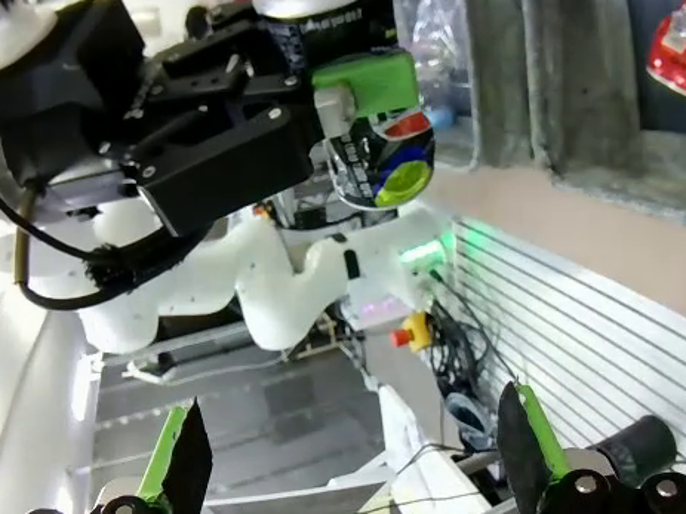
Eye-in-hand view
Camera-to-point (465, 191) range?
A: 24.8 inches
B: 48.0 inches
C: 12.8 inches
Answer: A: 24.8 inches
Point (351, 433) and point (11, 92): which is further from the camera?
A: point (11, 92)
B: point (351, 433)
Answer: B: point (351, 433)
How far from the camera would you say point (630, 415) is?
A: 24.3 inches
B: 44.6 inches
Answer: A: 24.3 inches
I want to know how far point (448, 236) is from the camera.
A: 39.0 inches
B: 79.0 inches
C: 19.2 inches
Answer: A: 39.0 inches
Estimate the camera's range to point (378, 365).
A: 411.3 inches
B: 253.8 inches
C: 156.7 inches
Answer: C: 156.7 inches
